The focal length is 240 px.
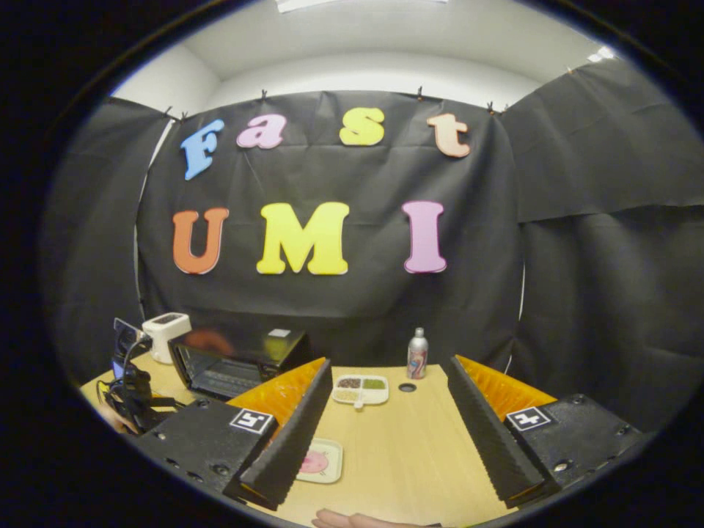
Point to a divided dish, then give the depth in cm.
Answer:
[360, 389], 60.1 cm

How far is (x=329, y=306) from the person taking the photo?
0.866 meters

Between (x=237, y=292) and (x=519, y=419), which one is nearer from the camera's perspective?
(x=519, y=419)

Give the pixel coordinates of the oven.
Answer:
[237,359]

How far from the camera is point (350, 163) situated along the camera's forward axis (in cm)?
86.8

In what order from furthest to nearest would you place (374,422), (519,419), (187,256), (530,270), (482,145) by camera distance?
(187,256) > (482,145) > (530,270) > (374,422) > (519,419)

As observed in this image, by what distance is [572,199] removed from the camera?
50.1cm

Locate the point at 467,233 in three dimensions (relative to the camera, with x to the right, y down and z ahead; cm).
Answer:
(44.7, -13.8, 83.9)

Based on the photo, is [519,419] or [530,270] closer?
[519,419]

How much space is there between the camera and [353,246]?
86.6 cm

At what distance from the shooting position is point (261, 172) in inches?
34.87

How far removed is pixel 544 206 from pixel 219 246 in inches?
51.84

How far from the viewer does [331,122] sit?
87.5cm

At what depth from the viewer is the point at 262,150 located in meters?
0.885

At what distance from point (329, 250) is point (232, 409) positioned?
0.810 meters

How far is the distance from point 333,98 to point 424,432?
145.3cm

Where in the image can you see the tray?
(317, 462)

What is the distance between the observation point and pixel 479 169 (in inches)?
32.12

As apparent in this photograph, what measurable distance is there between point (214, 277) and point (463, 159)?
1.207m

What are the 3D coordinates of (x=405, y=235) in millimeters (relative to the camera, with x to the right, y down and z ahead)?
(196, -118, 847)
